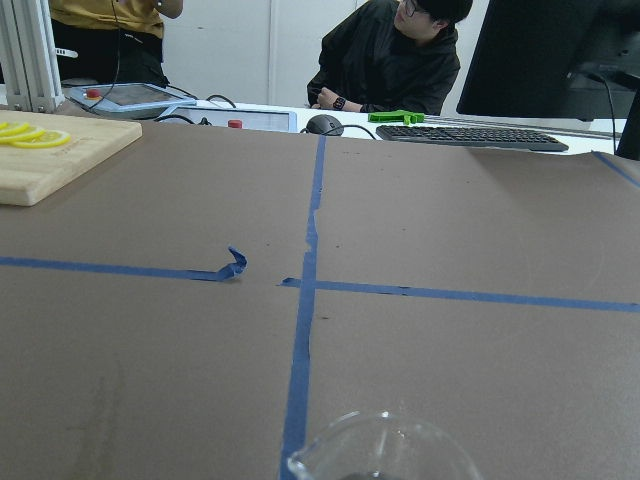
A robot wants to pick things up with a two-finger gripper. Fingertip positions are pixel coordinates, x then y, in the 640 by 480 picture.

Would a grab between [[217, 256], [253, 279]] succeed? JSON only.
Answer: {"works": true}

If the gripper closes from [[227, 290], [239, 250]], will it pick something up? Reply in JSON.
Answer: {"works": true}

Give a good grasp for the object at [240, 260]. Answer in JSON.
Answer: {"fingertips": [[217, 285], [250, 253]]}

